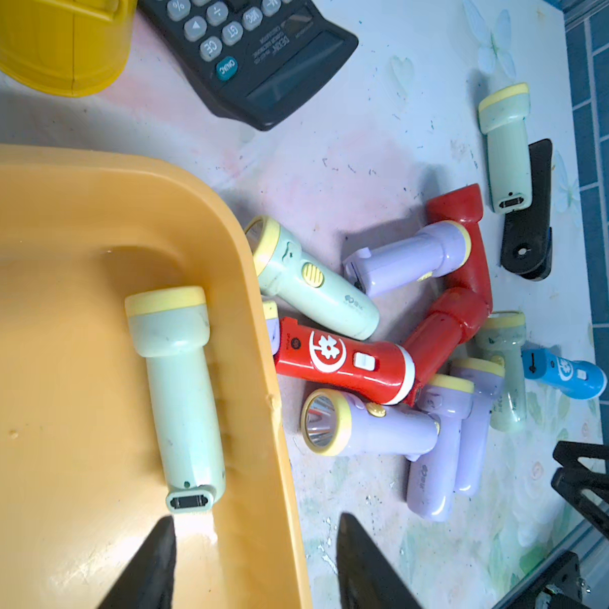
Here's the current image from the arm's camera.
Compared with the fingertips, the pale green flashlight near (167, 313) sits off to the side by 5 cm to the left.
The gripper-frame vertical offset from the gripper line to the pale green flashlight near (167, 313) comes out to 1 cm up.
